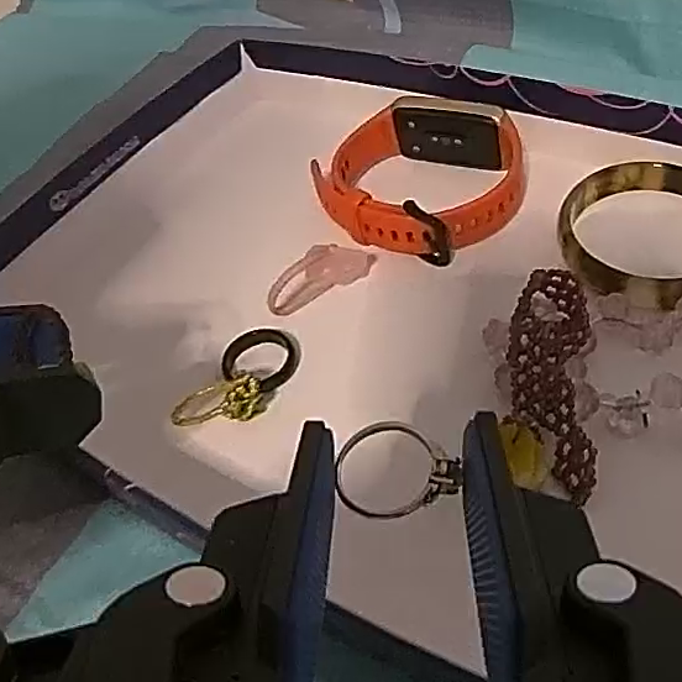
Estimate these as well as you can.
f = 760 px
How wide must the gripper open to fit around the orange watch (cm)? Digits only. 6.8
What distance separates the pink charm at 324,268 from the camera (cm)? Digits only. 23.8
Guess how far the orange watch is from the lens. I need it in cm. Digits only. 27.1
